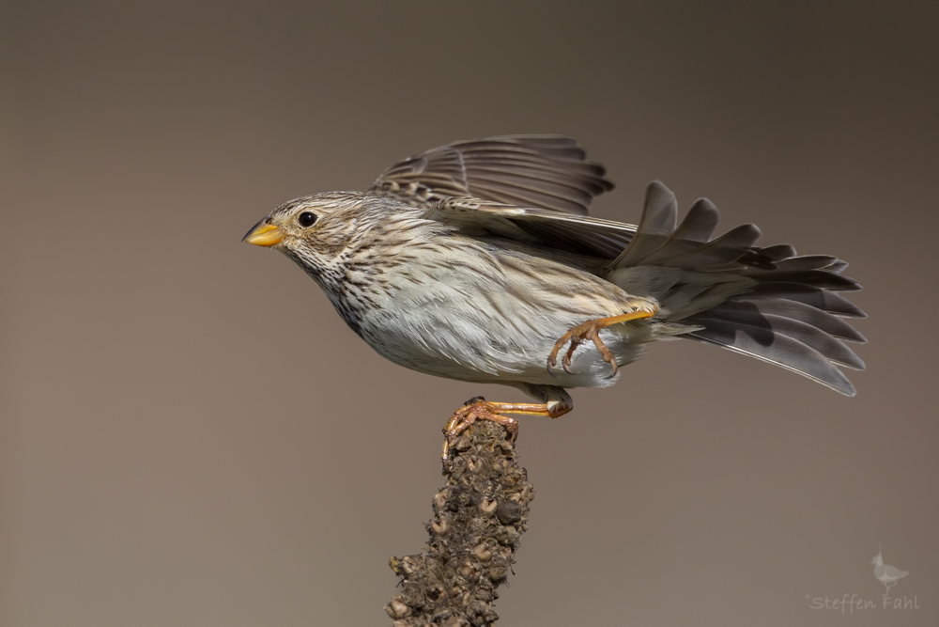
- Tell me how long the bird at (552, 275) is, end to end.
- 0.175 m or so.
